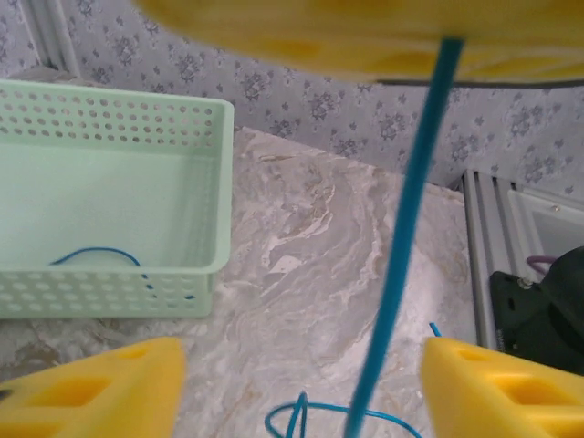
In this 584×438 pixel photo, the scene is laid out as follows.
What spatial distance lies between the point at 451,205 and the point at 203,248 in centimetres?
33.7

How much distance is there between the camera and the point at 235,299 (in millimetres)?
336

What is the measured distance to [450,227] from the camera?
1.509ft

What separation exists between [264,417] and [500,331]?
24.4 cm

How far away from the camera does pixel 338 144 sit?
0.605 metres

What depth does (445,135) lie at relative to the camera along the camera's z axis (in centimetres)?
54.4

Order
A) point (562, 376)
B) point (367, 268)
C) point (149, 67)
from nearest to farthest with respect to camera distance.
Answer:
point (562, 376), point (367, 268), point (149, 67)

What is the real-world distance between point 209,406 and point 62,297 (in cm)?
13.8

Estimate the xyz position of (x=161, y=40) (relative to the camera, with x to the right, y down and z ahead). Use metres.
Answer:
(-0.216, -0.287, 0.569)

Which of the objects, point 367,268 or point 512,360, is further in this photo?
point 367,268

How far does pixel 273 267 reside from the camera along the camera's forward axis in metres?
0.369

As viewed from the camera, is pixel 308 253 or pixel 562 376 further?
pixel 308 253

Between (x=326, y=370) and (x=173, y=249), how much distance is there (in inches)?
7.40

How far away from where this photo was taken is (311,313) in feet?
1.111

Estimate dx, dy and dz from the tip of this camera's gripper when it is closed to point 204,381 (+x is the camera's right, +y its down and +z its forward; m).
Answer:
(-0.073, 0.092, 0.187)

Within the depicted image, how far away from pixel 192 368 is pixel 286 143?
13.57 inches

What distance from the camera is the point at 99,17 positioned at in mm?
572

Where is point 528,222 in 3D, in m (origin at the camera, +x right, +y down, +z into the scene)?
(0.325, 0.004, 0.496)

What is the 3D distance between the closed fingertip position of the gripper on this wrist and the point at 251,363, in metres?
0.223

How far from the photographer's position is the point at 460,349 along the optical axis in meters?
0.080

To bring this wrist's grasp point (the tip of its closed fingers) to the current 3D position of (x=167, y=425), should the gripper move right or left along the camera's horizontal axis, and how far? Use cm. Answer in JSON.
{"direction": "left", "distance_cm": 3.0}

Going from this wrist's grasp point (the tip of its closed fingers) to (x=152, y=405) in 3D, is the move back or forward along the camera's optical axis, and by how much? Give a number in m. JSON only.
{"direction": "back", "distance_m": 0.022}

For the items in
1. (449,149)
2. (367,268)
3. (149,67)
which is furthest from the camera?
(149,67)

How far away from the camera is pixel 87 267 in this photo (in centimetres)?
24.2

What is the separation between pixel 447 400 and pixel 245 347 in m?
0.254

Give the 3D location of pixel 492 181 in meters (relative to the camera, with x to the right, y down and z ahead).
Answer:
(0.307, -0.060, 0.558)
